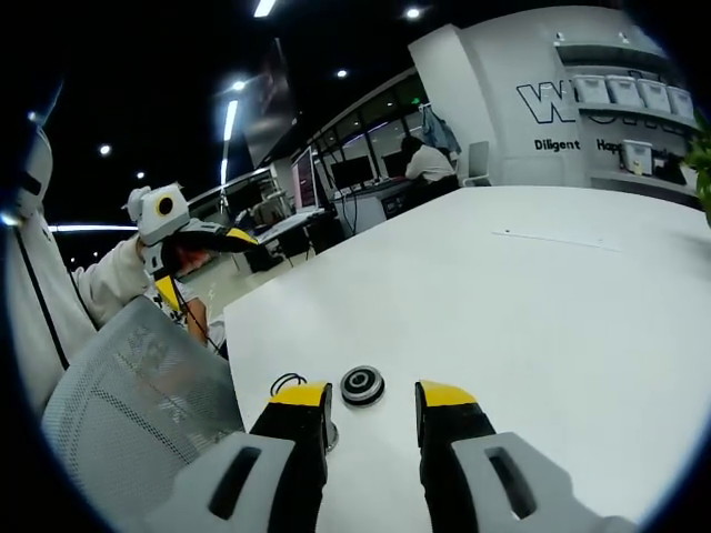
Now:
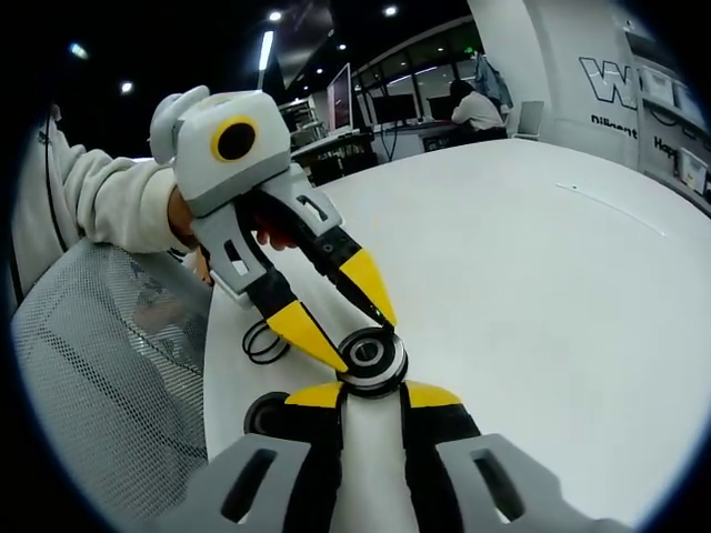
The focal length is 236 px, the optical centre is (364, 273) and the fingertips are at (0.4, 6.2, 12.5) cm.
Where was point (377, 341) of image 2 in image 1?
[364, 373]
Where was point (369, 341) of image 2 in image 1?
[360, 373]
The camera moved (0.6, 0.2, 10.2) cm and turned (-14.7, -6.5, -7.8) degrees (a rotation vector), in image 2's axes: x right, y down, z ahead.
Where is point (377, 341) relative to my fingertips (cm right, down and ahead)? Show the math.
Match in image 1: (364, 373)
Lens distortion: too large to triangulate
Depth by eye ≈ 13.2 cm
Right of the camera = (x - centre x) * depth / focal length = (377 - 364) * 13.2 / 236 = 0.7 cm
Down from the camera = (y - centre y) * depth / focal length = (341 - 273) * 13.2 / 236 = 3.8 cm
From the fingertips = (right, down, depth) - fingertips = (0.7, 3.8, 13.2) - (0.4, 6.2, 12.5) = (0.3, -2.4, 0.7) cm
Is that point where the fingertips would close? no
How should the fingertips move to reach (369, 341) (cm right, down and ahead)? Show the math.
Match in image 1: (360, 373)
Lens distortion: too large to triangulate
Depth by eye ≈ 13.3 cm
Right of the camera = (x - centre x) * depth / focal length = (369 - 364) * 13.3 / 236 = 0.3 cm
Down from the camera = (y - centre y) * depth / focal length = (341 - 273) * 13.3 / 236 = 3.8 cm
From the fingertips = (right, down, depth) - fingertips = (0.3, 3.8, 13.3) - (0.4, 6.2, 12.5) = (-0.1, -2.4, 0.8) cm
Is that point where the fingertips would close? no
